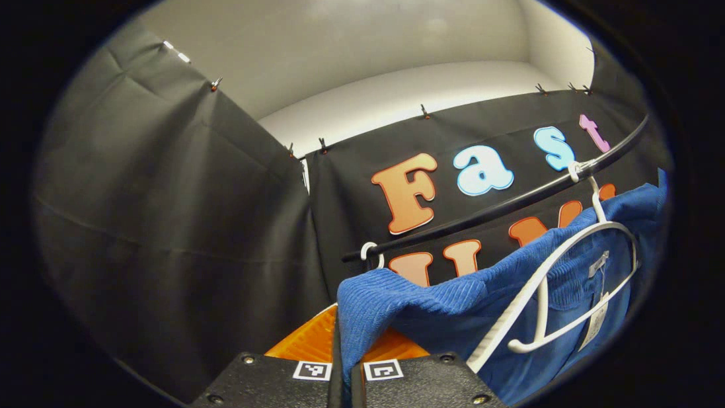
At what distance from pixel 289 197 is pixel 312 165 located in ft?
0.832

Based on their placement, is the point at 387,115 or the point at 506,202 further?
the point at 387,115

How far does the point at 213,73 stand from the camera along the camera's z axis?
3.307ft

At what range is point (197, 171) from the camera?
36.5cm

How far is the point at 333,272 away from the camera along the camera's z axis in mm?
738

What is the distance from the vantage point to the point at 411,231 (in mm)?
681

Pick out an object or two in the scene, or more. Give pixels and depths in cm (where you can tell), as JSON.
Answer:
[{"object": "blue knit sweater", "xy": [442, 299]}, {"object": "black rail", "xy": [497, 209], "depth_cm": 21.8}, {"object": "white hanger", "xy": [544, 279]}]

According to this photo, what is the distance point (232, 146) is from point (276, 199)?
0.834 feet

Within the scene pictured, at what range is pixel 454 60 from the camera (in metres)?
1.474

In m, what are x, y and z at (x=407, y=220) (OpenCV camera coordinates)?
(0.152, 0.063, 0.699)

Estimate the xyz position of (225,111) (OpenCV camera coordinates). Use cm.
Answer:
(-40.9, -32.1, 48.4)

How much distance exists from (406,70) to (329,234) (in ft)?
5.871

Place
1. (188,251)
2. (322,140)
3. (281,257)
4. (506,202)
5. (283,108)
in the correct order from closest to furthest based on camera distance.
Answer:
(506,202) < (188,251) < (281,257) < (322,140) < (283,108)

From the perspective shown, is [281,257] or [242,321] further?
[281,257]

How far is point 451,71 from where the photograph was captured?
54.92 inches

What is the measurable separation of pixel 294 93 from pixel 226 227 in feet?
5.413

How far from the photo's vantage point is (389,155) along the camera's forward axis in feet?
2.669

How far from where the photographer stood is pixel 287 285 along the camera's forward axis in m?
0.552
